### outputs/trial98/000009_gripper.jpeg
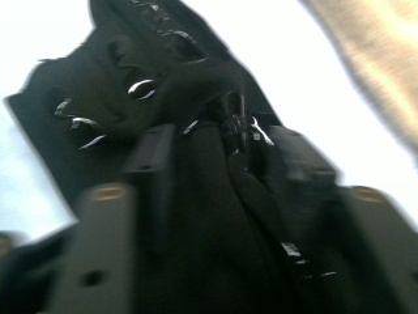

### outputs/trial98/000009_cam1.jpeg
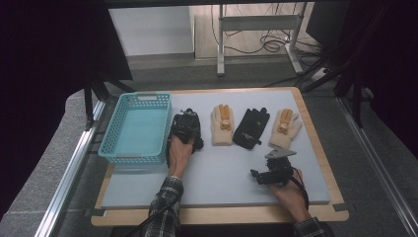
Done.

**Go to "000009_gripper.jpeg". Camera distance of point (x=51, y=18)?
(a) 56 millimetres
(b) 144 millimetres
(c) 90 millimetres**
b

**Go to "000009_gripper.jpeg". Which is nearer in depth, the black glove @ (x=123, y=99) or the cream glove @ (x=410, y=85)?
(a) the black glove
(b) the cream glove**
a

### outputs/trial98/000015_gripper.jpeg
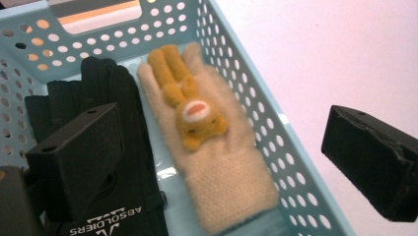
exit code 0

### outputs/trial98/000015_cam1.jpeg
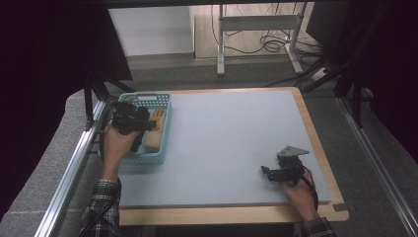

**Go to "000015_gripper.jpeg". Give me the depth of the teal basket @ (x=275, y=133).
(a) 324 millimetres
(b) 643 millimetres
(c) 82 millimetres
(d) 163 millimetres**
d

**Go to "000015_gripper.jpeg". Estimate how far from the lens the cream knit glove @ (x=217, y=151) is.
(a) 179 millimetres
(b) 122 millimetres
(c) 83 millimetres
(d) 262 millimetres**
a

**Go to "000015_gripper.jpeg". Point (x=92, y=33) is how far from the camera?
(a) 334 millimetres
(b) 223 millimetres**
b

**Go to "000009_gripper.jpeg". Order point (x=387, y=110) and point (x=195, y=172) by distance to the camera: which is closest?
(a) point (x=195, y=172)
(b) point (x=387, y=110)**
a

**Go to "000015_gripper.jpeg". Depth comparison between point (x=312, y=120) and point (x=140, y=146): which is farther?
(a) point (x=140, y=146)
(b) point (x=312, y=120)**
b

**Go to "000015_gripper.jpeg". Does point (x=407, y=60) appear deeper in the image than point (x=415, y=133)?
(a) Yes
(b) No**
a

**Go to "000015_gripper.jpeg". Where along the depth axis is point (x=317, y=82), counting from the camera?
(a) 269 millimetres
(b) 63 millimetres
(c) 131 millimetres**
a

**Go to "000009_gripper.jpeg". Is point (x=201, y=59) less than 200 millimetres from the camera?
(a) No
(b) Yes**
b

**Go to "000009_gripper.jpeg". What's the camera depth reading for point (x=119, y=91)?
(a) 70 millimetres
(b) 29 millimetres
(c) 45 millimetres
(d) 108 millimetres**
d

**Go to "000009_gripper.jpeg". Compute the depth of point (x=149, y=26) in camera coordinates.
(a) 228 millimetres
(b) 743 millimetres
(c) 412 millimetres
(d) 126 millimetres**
d

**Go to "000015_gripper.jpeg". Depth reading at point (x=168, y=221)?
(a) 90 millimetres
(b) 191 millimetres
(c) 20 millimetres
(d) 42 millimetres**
b

